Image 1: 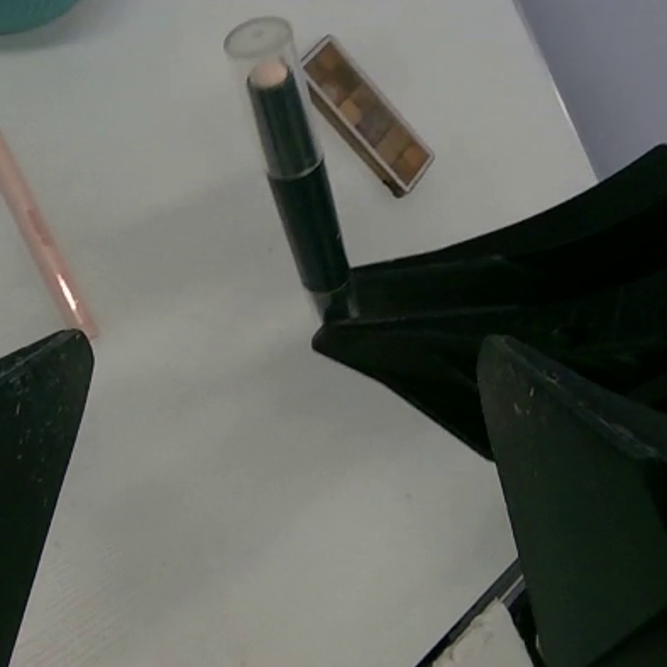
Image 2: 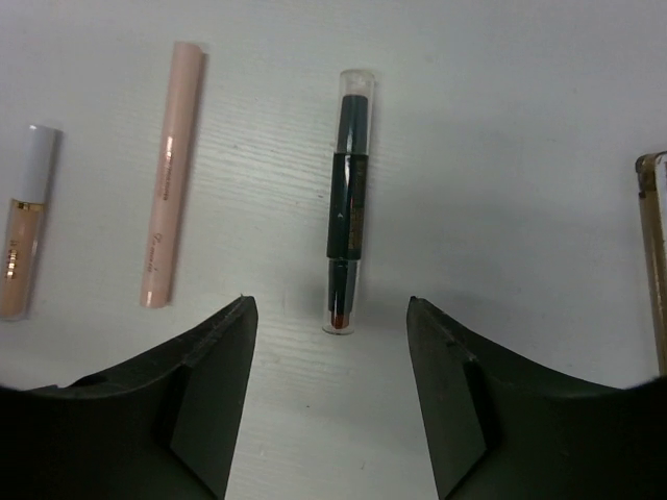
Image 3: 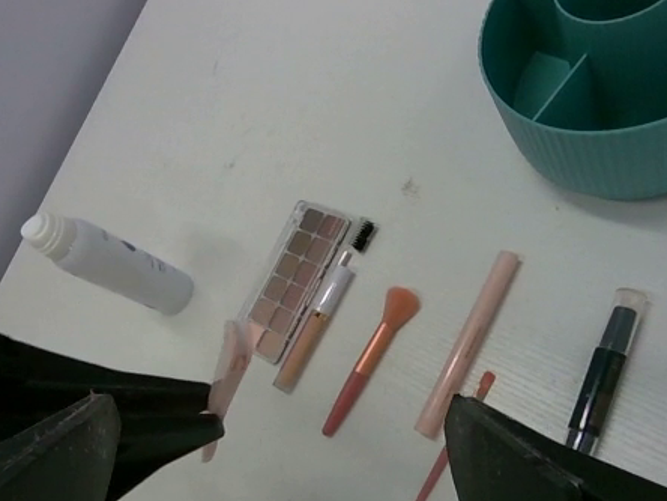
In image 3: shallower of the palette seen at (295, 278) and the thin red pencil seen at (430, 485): thin red pencil
